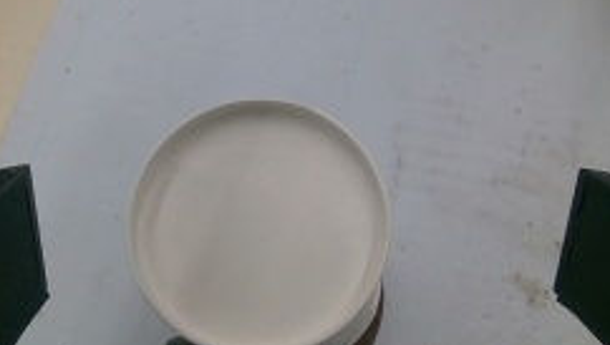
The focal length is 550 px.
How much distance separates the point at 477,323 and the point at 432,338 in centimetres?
2.6

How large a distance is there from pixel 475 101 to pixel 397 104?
0.153 feet

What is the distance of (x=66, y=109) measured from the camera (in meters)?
0.334

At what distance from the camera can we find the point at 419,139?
1.096ft

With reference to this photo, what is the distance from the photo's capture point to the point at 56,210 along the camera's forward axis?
0.316 meters

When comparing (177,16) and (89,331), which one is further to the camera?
(177,16)

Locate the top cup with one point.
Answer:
(258, 240)

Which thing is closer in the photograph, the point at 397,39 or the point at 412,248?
the point at 412,248

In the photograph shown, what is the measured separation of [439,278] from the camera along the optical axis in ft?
1.024

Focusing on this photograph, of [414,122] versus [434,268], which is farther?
[414,122]

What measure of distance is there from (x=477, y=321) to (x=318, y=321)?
0.225 metres

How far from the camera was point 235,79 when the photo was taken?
342 millimetres

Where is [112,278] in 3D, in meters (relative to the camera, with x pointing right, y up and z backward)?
(-0.112, -0.061, -0.306)

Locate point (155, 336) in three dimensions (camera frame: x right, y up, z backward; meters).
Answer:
(-0.084, -0.092, -0.298)

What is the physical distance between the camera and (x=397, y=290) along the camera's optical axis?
0.309 metres

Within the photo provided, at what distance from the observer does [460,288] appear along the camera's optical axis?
31.1cm

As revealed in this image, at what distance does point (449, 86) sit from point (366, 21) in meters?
0.067

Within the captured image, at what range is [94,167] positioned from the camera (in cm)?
32.4
